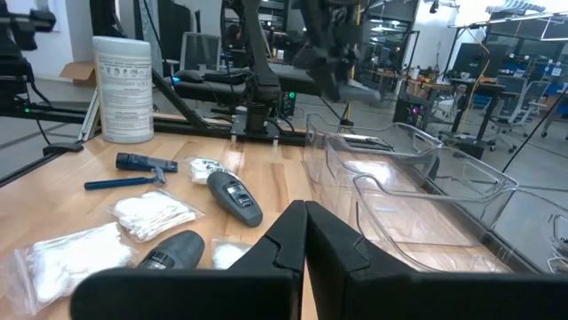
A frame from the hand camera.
1. Depth of pixel (187,74) from the viewer?
115.6cm
2. ok so pixel (241,232) and pixel (136,130), which one is further away from the camera in this shot
pixel (136,130)
3. Let me know the depth of pixel (124,217).
35.3cm
4. Tell me the distance between the camera and pixel (511,92).
430.3cm
5. Could you check which is nearer to the camera, pixel (511,34) or pixel (503,217)?
pixel (503,217)
6. Could you tell me how far apart pixel (511,34) and pixel (136,130) really are?
598.5cm
